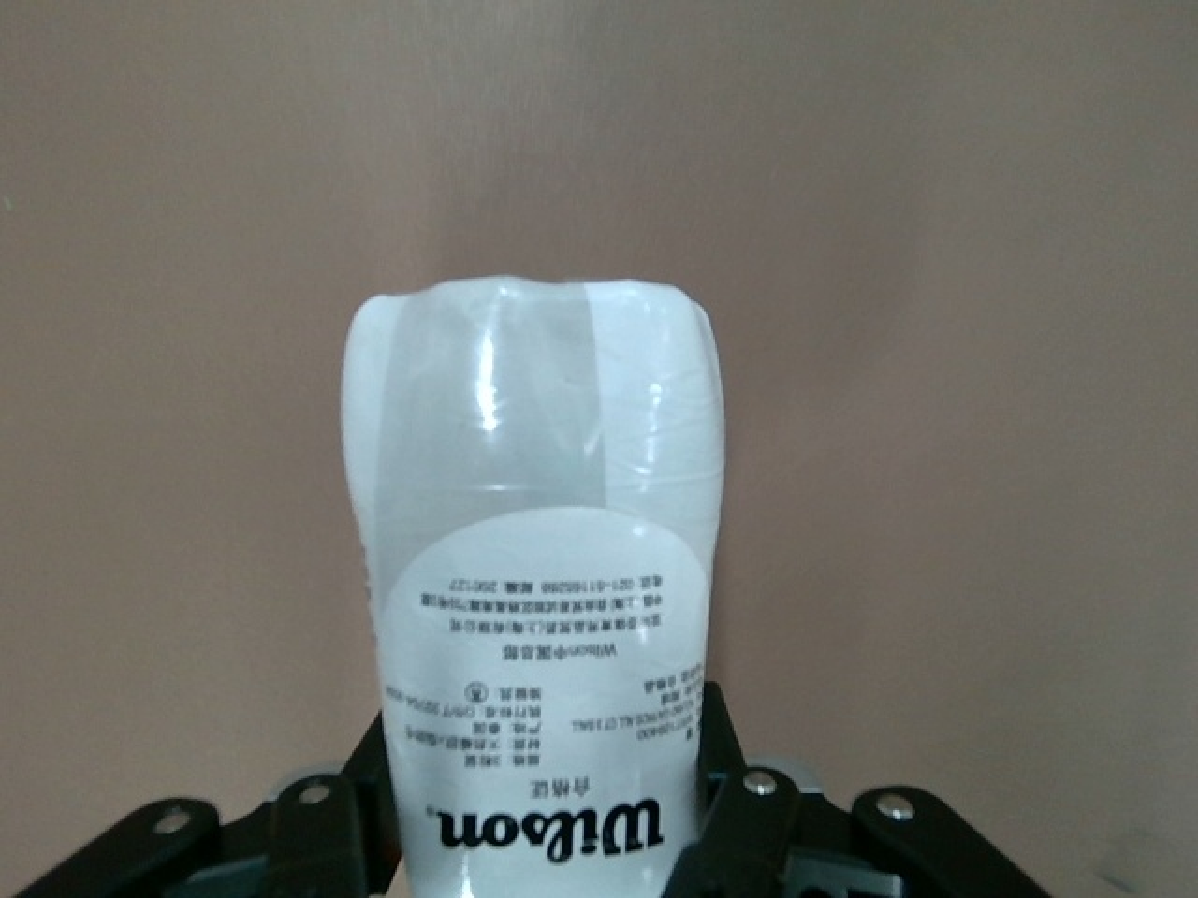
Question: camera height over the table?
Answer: 9.1 inches

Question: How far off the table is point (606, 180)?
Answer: 0.0 inches

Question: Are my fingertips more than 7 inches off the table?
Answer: no

